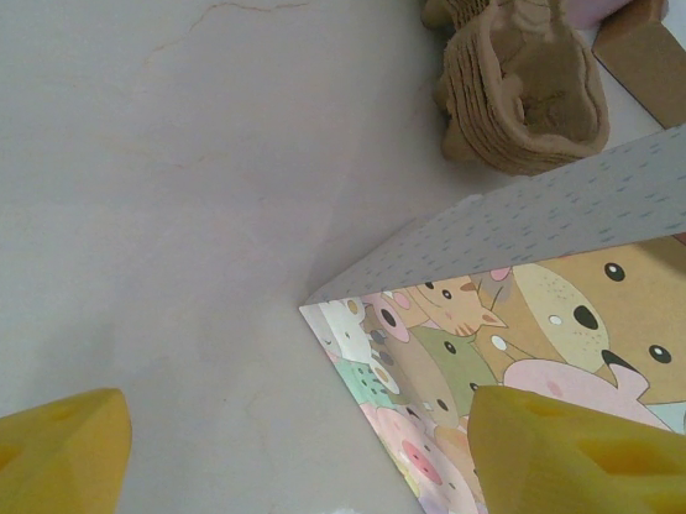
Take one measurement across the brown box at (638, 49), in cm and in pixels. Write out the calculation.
Actual span ≈ 11.8 cm
Edges: (626, 6), (661, 124)
Span in the image = √((661 - 626)² + (124 - 6)²) = 123 px
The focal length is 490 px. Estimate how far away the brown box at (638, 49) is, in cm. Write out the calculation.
Depth = focal length · actual span / span in the image = 490 · 11.8 / 123 = 47.0 cm
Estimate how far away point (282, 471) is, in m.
0.263
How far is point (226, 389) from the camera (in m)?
0.260
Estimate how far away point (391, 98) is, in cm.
34.8
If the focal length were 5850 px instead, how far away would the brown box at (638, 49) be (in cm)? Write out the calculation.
Depth = focal length · actual span / span in the image = 5850 · 11.8 / 123 = 561.2 cm
